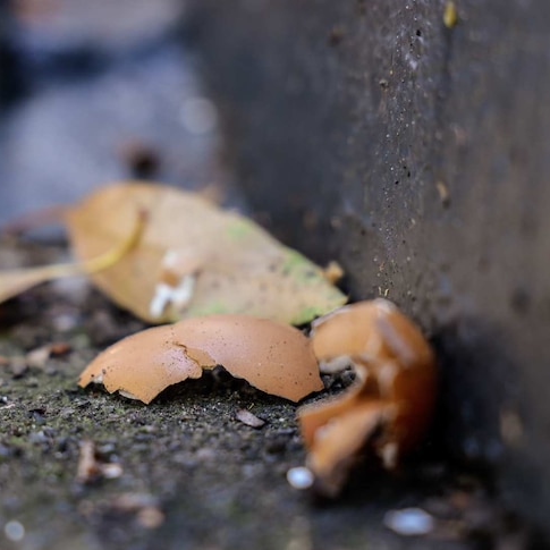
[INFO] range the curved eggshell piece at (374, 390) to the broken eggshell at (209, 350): 3.6 cm
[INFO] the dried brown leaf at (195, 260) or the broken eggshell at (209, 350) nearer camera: the broken eggshell
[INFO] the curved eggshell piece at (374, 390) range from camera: 19.7 cm
